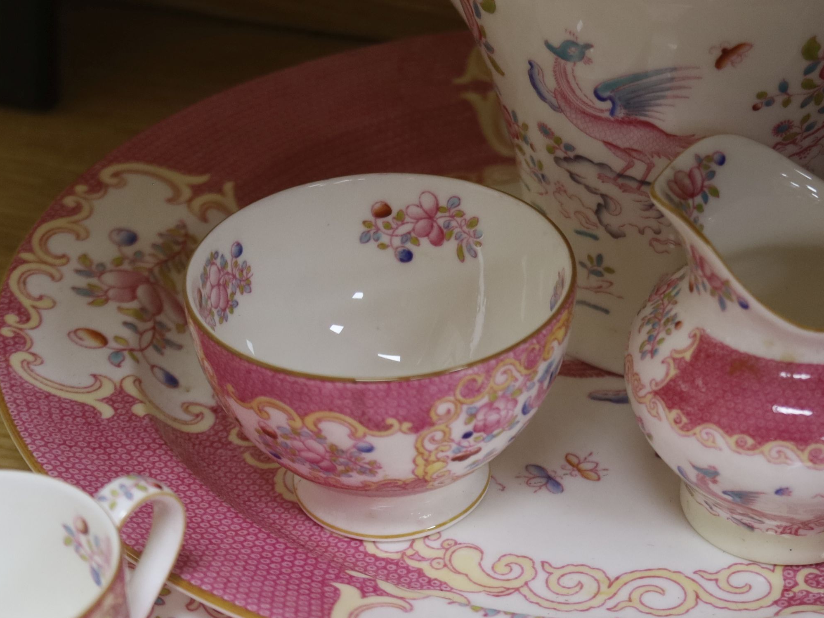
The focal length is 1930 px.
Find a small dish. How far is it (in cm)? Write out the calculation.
Location: (382, 340)
Endpoints: (193, 337), (564, 344)
Size in pixels = √((564 − 193)² + (344 − 337)²) = 371 px
Actual size ≈ 9.1 cm
Distance from the camera = focal length × actual size / size in pixels = 1930 × 9.1 / 371 = 47.3 cm
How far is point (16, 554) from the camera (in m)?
0.393
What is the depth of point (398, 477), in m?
0.429
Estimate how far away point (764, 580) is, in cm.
44.5
